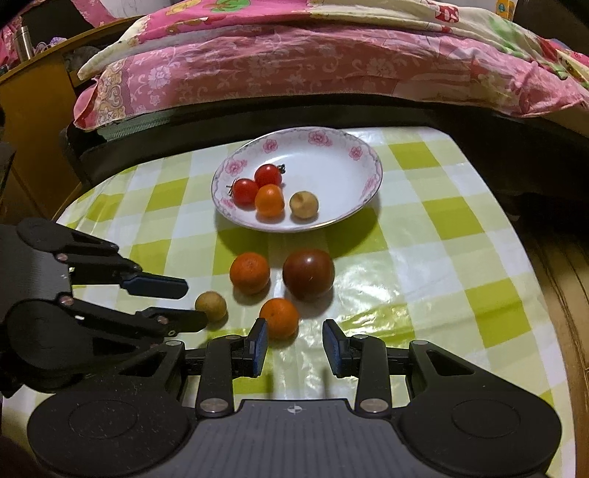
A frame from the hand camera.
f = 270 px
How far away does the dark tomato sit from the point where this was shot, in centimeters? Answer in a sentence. Relative to the camera, the dark tomato sits at a depth of 19.9 centimetres.
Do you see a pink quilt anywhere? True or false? True.
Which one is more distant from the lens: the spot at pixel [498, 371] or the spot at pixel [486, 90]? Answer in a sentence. Depth comparison of the spot at pixel [498, 371] and the spot at pixel [486, 90]: the farther is the spot at pixel [486, 90].
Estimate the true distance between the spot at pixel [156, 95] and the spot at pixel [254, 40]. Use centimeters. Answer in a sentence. The distance of the spot at pixel [156, 95] from the spot at pixel [254, 40] is about 17.1 centimetres.
